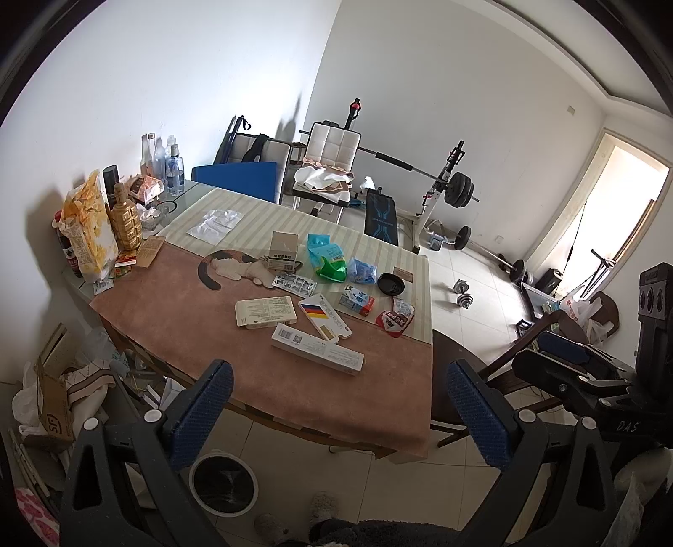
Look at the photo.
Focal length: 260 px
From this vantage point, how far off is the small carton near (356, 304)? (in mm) The depth is 675 millimeters.
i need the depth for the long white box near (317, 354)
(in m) Around 0.539 meters.
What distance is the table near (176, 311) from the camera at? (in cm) Its depth is about 53.9 centimeters.
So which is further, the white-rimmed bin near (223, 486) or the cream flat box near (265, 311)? The white-rimmed bin is more distant.
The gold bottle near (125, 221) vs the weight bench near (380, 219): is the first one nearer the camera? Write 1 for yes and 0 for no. 1
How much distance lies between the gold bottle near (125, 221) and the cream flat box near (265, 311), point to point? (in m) Roughly 0.492 meters.
